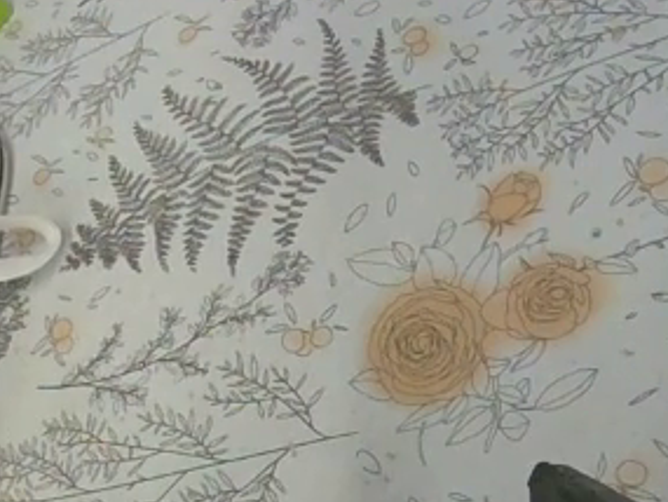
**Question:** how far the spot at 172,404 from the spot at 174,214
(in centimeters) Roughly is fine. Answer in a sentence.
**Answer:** They're about 8 centimeters apart.

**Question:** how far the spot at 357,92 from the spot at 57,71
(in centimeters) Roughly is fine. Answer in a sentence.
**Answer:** They're about 16 centimeters apart.

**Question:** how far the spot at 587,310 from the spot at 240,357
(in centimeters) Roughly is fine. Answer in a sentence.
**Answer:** They're about 12 centimeters apart.

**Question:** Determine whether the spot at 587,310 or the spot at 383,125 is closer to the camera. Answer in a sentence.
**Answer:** The spot at 587,310 is closest.

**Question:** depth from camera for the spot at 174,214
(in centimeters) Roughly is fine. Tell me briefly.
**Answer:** About 40 centimeters.

